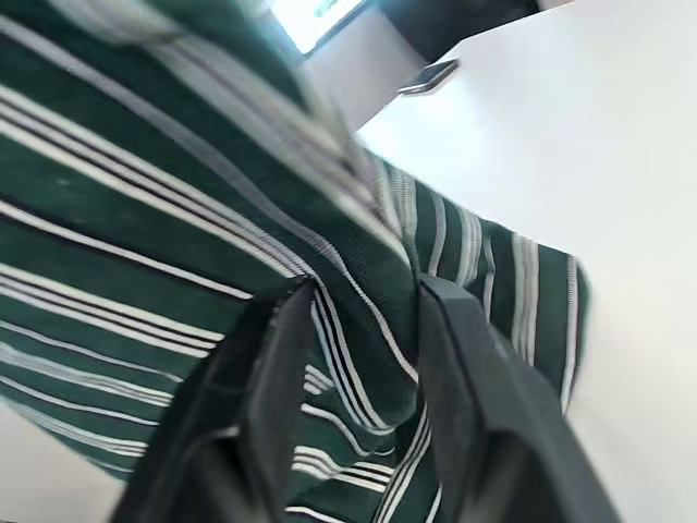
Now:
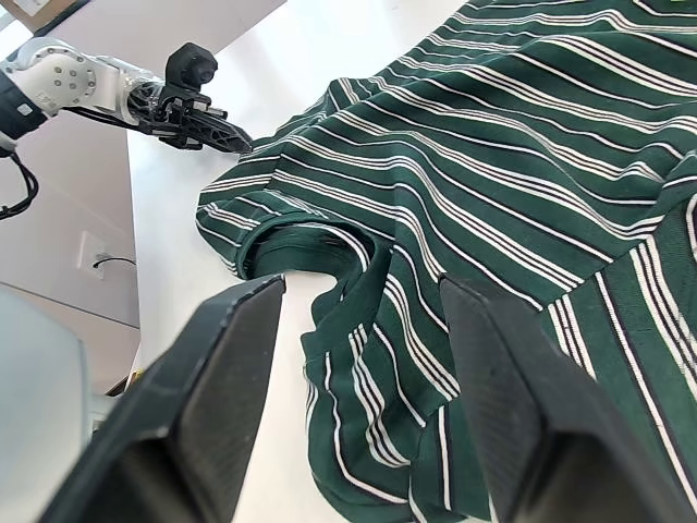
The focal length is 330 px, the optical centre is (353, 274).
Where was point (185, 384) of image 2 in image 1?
on the gripper
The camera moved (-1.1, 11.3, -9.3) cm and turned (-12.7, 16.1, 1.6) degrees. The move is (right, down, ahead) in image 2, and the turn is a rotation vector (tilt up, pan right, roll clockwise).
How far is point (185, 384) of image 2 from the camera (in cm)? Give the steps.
In image 1: it moves with the camera, so can't triangulate
Depth by eye ~ 5.5 cm
